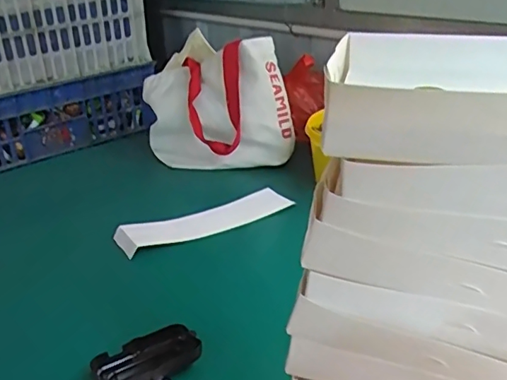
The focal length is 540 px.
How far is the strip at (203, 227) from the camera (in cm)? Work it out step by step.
Endpoints: (116, 244), (283, 196)
True size ≈ 26.3 cm
Size in pixels = √((283 − 116)² + (244 − 196)²) = 174 px
Distance from the camera = focal length × true size / size in pixels = 540 × 26.3 / 174 = 81.6 cm
